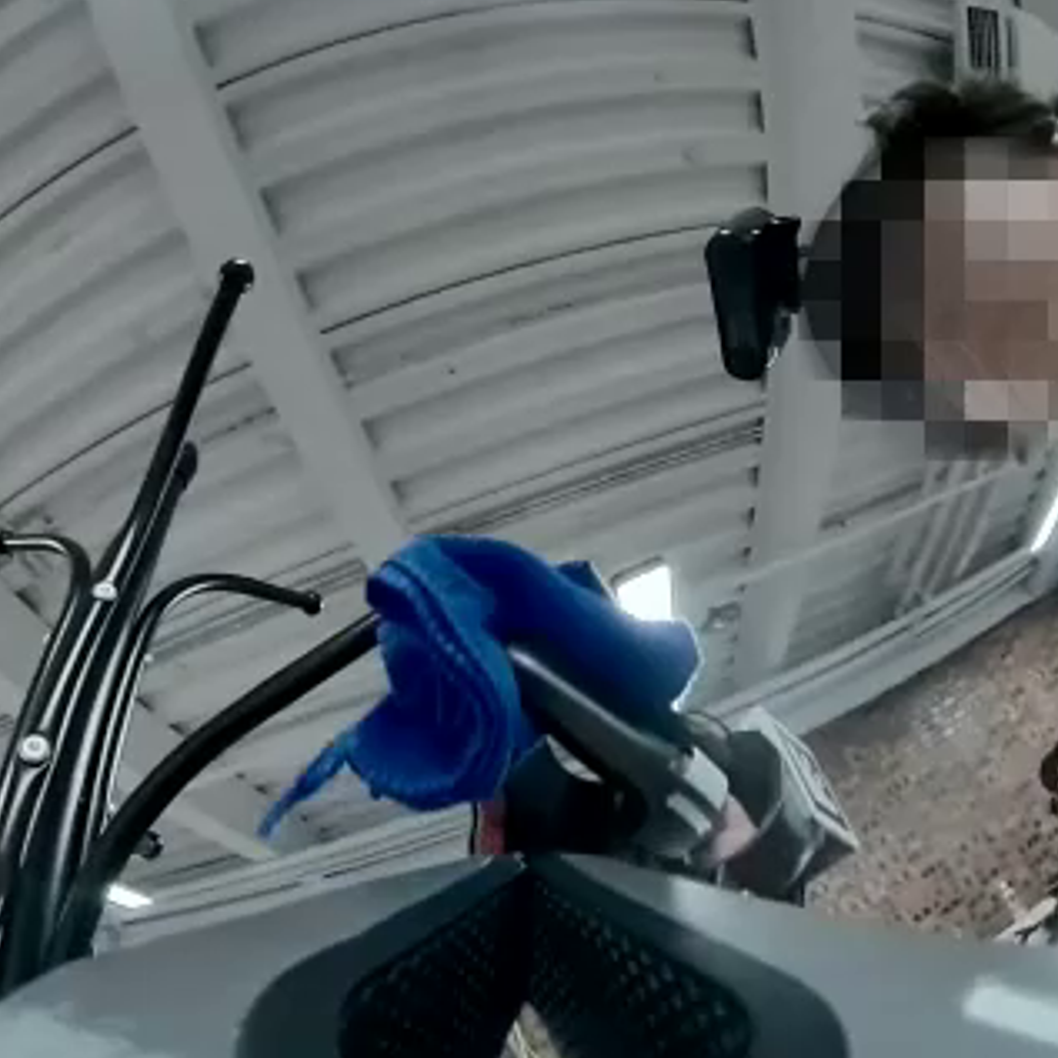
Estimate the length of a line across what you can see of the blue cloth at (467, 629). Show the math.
Physical size ≈ 8.8 cm
Endpoints: (456, 537), (487, 796)
Size in pixels = √((487 - 456)² + (796 - 537)²) = 261 px
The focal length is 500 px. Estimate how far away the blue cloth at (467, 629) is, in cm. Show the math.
Distance from the camera = focal length · physical size / size in pixels = 500 · 8.8 / 261 = 16.9 cm
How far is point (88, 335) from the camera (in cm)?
113.5
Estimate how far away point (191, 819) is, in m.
2.269
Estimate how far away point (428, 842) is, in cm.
301.2
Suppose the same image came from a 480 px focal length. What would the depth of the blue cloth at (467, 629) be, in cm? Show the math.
Distance from the camera = focal length · physical size / size in pixels = 480 · 8.8 / 261 = 16.2 cm
